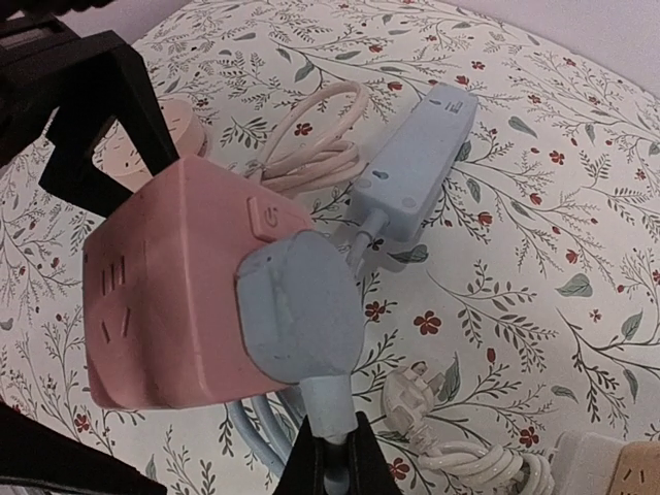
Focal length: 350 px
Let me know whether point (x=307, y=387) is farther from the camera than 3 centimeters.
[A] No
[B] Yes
[B]

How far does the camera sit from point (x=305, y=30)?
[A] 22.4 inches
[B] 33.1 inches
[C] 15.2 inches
[C]

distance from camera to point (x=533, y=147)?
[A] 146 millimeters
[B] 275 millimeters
[B]

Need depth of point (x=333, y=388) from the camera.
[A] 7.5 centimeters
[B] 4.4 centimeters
[A]

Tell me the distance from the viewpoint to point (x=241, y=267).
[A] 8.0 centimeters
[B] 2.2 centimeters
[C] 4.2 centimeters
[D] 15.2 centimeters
[A]

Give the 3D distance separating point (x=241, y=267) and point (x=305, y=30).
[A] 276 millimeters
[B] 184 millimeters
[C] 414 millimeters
[C]

